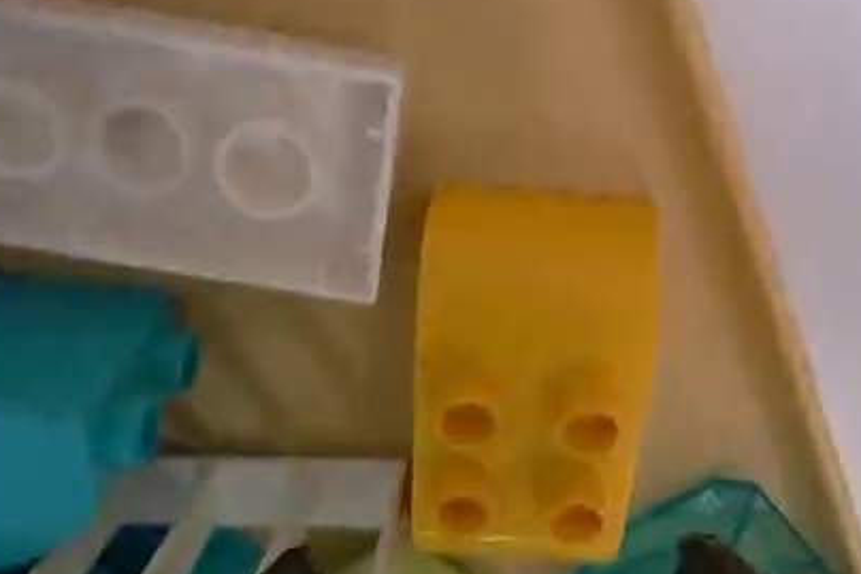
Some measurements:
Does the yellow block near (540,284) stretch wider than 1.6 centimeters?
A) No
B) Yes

B) Yes

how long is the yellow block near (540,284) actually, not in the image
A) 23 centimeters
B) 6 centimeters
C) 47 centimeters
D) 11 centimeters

B) 6 centimeters

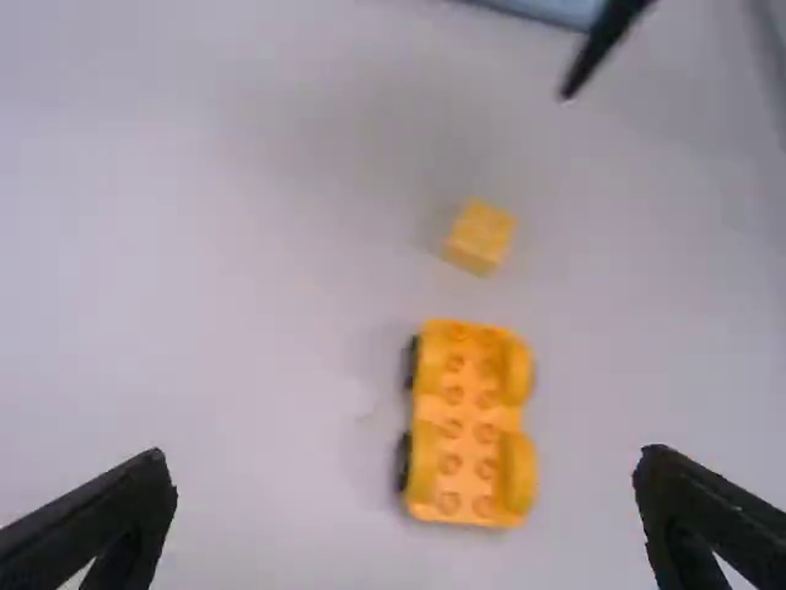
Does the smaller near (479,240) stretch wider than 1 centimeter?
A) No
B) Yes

B) Yes

